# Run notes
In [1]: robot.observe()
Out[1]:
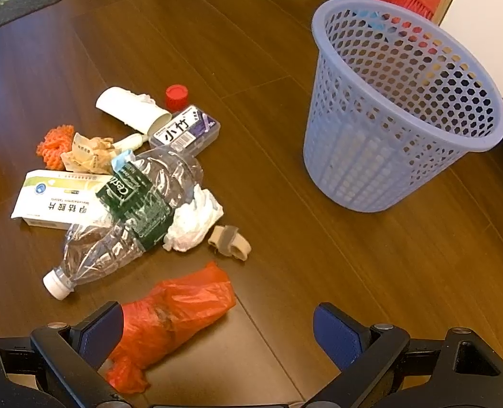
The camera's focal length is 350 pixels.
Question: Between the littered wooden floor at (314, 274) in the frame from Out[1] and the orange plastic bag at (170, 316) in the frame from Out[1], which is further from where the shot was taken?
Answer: littered wooden floor

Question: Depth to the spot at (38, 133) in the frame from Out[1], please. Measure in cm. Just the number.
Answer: 44.0

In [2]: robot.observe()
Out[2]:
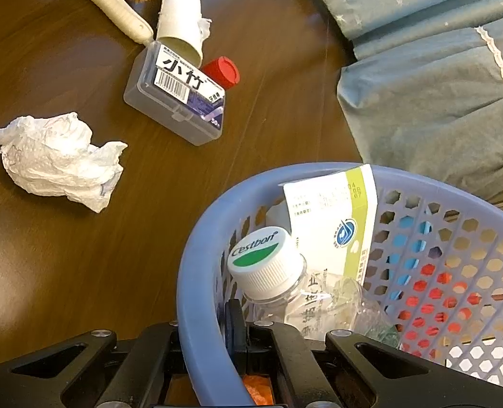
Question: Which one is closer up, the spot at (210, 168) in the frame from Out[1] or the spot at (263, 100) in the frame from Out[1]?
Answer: spot at (210, 168) in the frame from Out[1]

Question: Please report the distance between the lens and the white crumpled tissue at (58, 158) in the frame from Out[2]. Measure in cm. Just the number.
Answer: 15.6

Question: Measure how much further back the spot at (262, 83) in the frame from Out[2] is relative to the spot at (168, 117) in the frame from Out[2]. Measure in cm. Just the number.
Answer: 15.7

